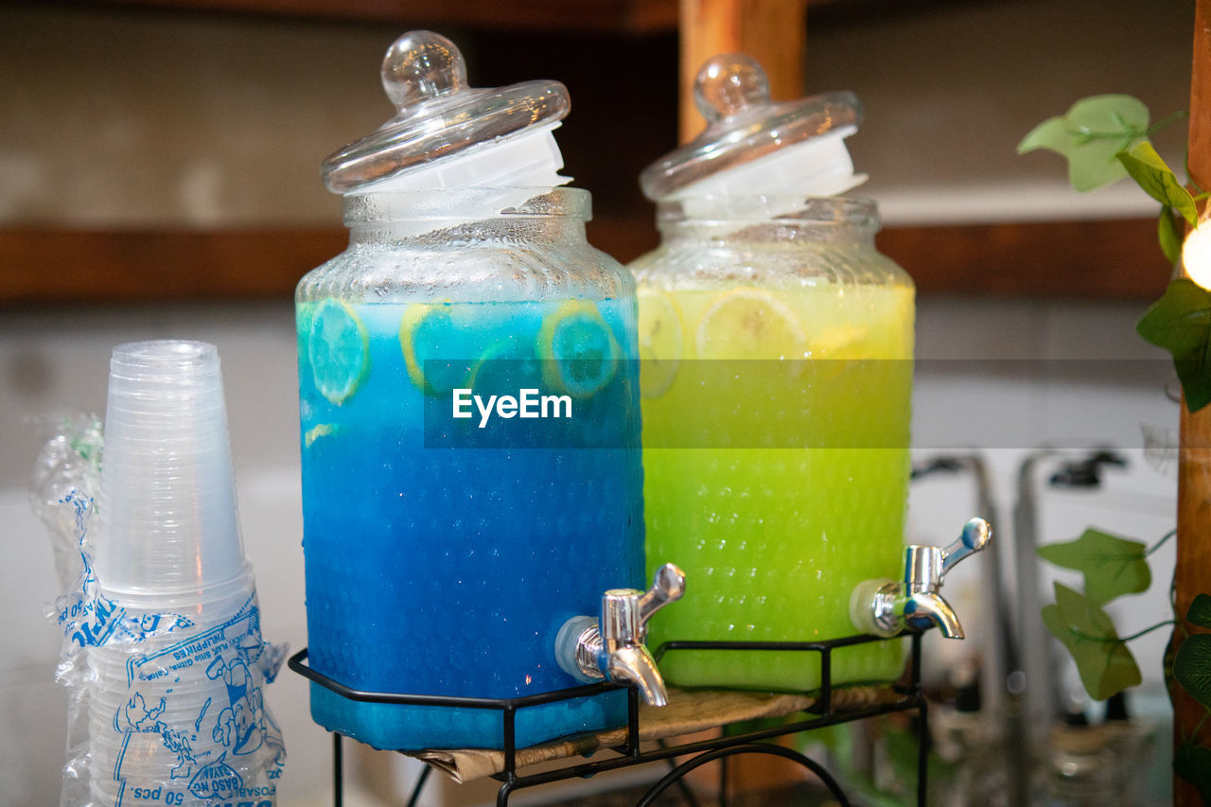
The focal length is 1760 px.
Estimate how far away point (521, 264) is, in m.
0.844
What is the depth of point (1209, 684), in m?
0.928
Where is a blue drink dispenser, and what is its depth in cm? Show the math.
Position in the image: (489, 478)
Endpoints: (441, 37), (475, 745)
Size in the image = sqrt((475 - 441)^2 + (745 - 37)^2) = 709 px
Actual size: about 34.1 cm
Depth = focal length * actual size / size in the image = 1760 * 34.1 / 709 = 84.6 cm
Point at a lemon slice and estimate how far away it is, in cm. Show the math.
Position in the image: (749, 327)
Endpoints: (697, 324), (805, 335)
Size in the image = sqrt((805 - 697)^2 + (335 - 324)^2) = 109 px
Actual size: about 5.7 cm
Depth = focal length * actual size / size in the image = 1760 * 5.7 / 109 = 92.0 cm
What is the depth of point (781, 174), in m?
0.947
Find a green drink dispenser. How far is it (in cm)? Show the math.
Position in the image: (775, 389)
Endpoints: (751, 60), (785, 685)
Size in the image = sqrt((785 - 751)^2 + (685 - 60)^2) = 626 px
Actual size: about 33.5 cm
Depth = focal length * actual size / size in the image = 1760 * 33.5 / 626 = 94.2 cm
